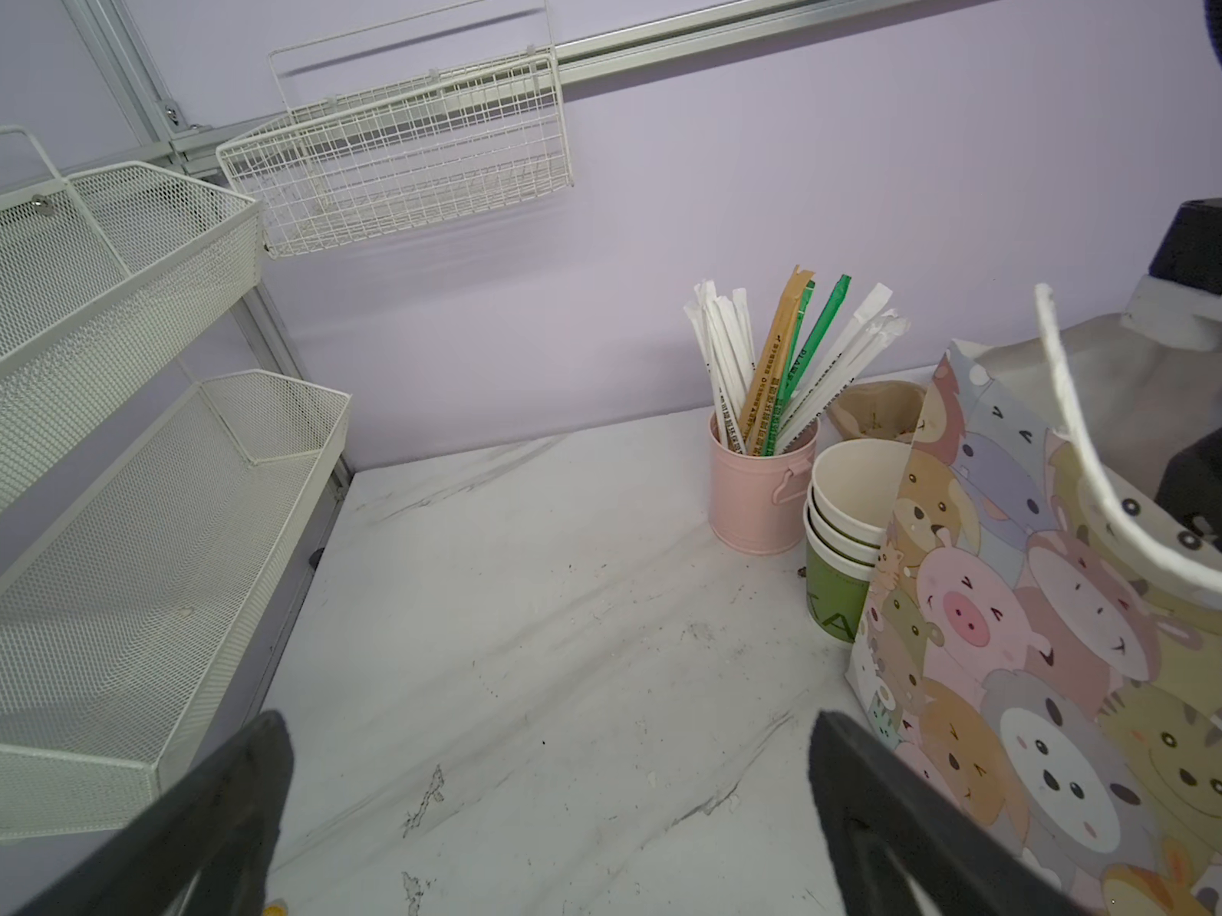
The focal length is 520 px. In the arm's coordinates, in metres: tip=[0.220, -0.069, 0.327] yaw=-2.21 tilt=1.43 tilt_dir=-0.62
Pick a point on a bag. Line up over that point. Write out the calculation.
Bag: at (1084, 687)
Where the gripper would land: below the image
Offset right in the image ≈ 0.180 m
Offset up in the image ≈ 0.059 m
Image right, in the arm's axes = (cos(yaw), sin(yaw)) = (cos(-2.21), sin(-2.21)) = (-0.597, -0.803)
Image up, in the arm's axes = (-sin(yaw), cos(yaw)) = (0.803, -0.597)
Move = offset right × image right + offset up × image up = 0.180 × (-0.597, -0.803) + 0.059 × (0.803, -0.597) = (-0.060, -0.180) m
Goal = tip + move = (0.220, -0.069) + (-0.060, -0.180) = (0.160, -0.249) m
Distance to move = √((-0.060)² + (-0.180)²) = 0.190 m
Lined up already (within 0.02 m)? 0.190 ≥ 0.02, so no
